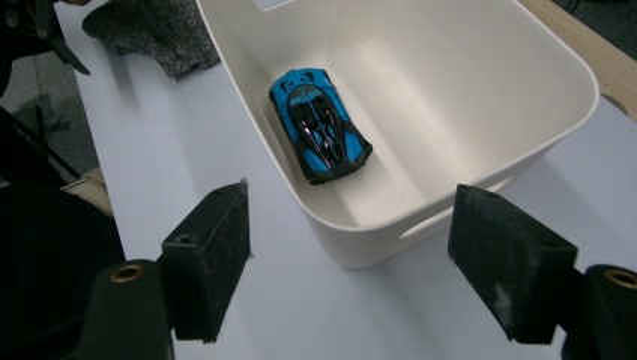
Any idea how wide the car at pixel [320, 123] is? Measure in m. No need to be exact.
Roughly 0.06 m.

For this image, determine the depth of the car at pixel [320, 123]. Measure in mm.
Its depth is about 313 mm.

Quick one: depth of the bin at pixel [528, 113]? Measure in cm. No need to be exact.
25 cm or so.

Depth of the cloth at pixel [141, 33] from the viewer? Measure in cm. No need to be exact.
Close to 39 cm.

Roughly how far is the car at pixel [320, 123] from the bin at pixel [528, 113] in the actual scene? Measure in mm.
Approximately 172 mm.

